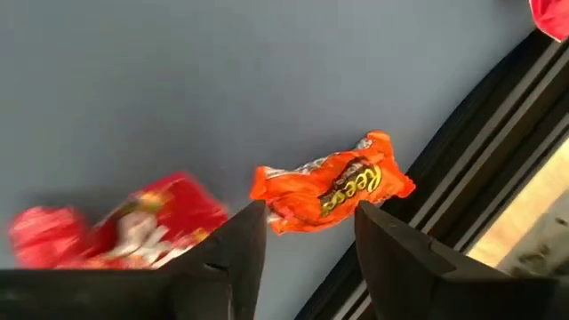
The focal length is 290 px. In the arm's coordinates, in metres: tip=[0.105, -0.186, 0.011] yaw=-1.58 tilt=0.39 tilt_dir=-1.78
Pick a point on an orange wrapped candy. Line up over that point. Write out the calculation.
Orange wrapped candy: at (331, 192)
Going straight down, the gripper lands at: (313, 209)
Gap right in the picture: about 0.009 m
Gap up in the picture: about 0.004 m
Picture right, in the arm's axes = (cos(yaw), sin(yaw)) = (cos(-1.58), sin(-1.58)) = (-0.009, -1.000)
Picture up, in the arm's axes = (-sin(yaw), cos(yaw)) = (1.000, -0.009)
Move = gap right * picture right + gap up * picture up = 0.009 * (-0.009, -1.000) + 0.004 * (1.000, -0.009) = (0.004, -0.009) m
Goal = tip + move = (0.105, -0.186) + (0.004, -0.009) = (0.109, -0.195) m
Length of the move = sqrt(0.004^2 + (-0.009)^2) = 0.010 m
Lined up before moving (within 0.02 m)? 0.010 < 0.02, so yes
